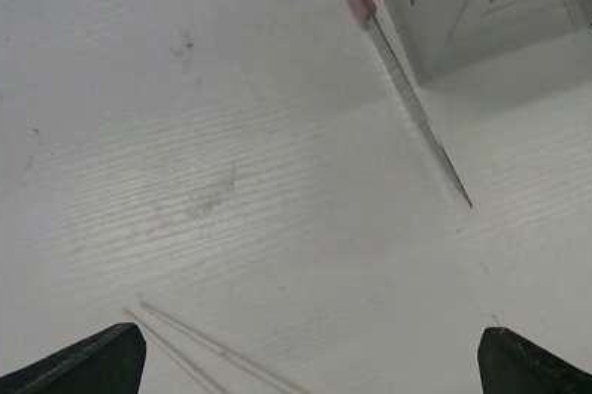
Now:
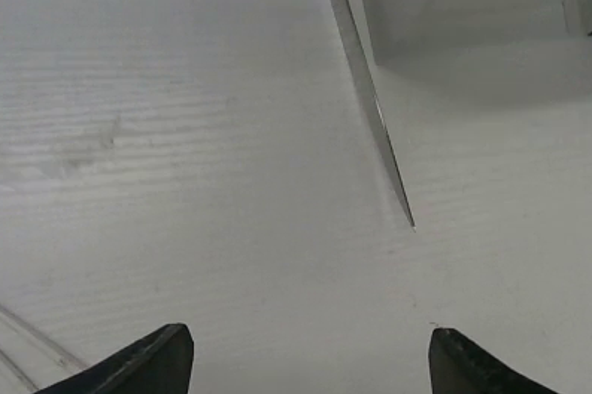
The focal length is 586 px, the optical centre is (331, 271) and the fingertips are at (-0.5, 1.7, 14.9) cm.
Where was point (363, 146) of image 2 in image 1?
[421, 152]
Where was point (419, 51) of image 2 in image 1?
[453, 69]
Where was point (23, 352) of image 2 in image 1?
[193, 350]
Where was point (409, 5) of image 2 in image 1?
[436, 37]
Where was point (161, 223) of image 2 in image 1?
[277, 238]
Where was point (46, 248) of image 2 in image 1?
[198, 271]
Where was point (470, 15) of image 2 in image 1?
[488, 32]
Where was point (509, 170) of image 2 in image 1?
[544, 148]
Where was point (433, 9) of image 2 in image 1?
[456, 36]
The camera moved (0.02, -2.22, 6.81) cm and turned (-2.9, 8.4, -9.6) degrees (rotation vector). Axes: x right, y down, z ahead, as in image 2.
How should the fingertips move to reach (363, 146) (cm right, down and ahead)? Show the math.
Match in image 1: (421, 152)
Lens distortion: small
Without the rotation = (421, 152) rotated by (2.9, -8.4, 9.6) degrees = (356, 132)
Parallax in y = 132 - 146 = -14 px
Pixels from centre = 132 - 271 = -139 px
Depth = (focal length * move down - pixels from centre * move ahead) / parallax = (586 * (-2.22) - (-139) * 6.81) / (-14) = (-1300.92 - (-946.59)) / (-14) = -354.33 / (-14) = 25.3 cm
Right of the camera = (x - centre x) * depth / focal length = (363 - 331) * 25.3 / 586 = 1.4 cm
Down from the camera = (y - centre y) * depth / focal length = (146 - 271) * 25.3 / 586 = -5.4 cm
Offset = (right, down, depth) - fingertips = (1.4, -5.4, 25.3) - (-0.5, 1.7, 14.9) = (1.9, -7.1, 10.4) cm
Between the fingers? no
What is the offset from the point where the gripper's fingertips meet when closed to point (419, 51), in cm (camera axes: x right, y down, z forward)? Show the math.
Match in image 1: (453, 69)
Lens distortion: small, but the point shifts too little to triangulate reliably
Estimated depth: about 26.4 cm
Right of the camera = (x - centre x) * depth / focal length = (419 - 331) * 26.4 / 586 = 4.0 cm
Down from the camera = (y - centre y) * depth / focal length = (51 - 271) * 26.4 / 586 = -9.9 cm
Offset = (right, down, depth) - fingertips = (4.0, -9.9, 26.4) - (-0.5, 1.7, 14.9) = (4.5, -11.6, 11.5) cm
Between the fingers? no
